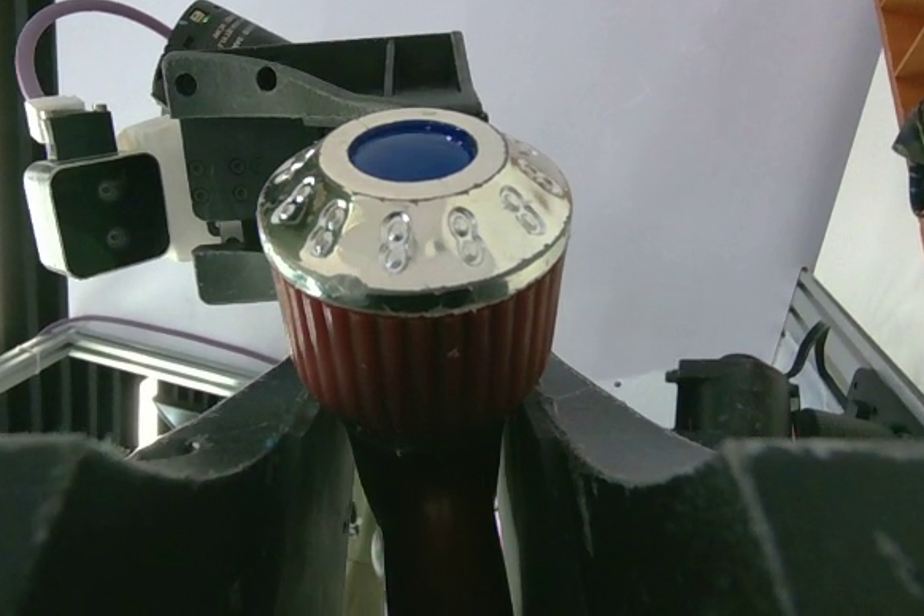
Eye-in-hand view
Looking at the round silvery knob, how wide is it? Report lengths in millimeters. Probably around 34 millimeters.
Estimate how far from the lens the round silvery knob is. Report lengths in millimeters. The depth is 74 millimeters.
